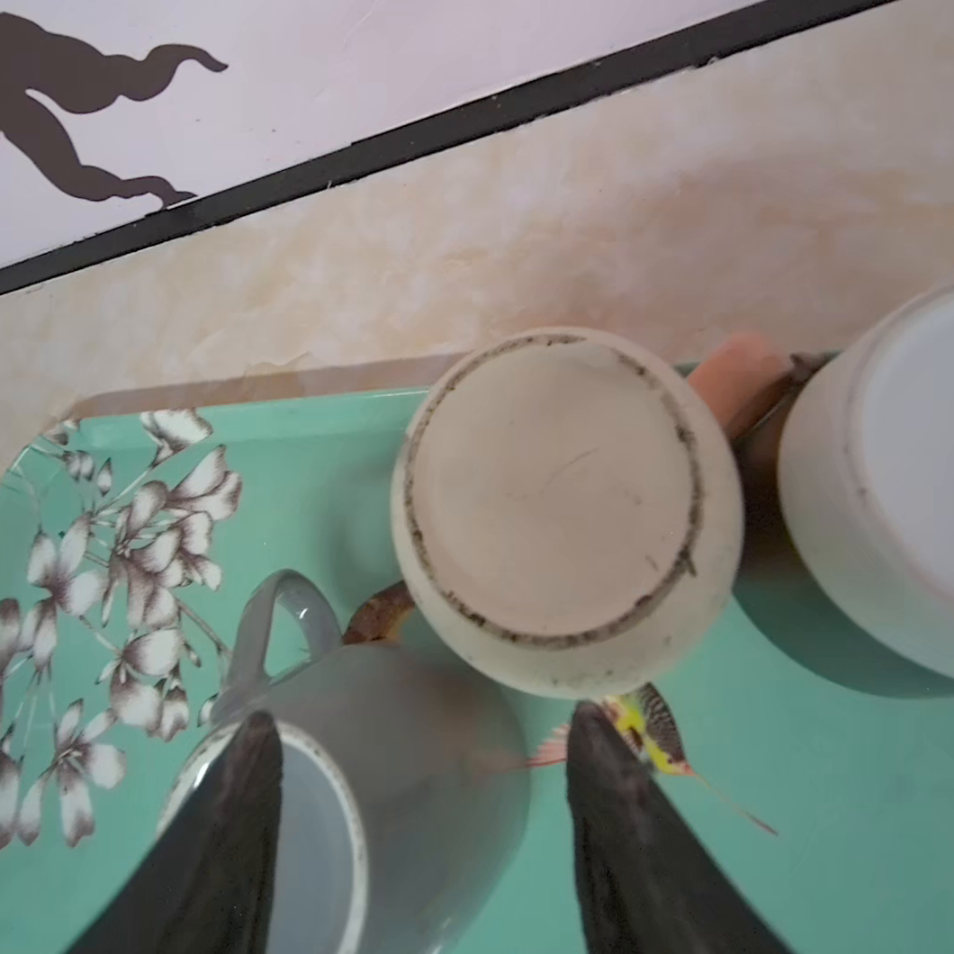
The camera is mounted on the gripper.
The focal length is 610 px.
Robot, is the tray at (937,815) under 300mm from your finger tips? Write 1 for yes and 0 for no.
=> 1
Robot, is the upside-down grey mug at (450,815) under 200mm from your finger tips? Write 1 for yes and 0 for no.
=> 1
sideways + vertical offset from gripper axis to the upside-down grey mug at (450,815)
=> right by 7mm / down by 71mm
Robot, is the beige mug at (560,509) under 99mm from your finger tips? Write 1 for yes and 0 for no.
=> 1
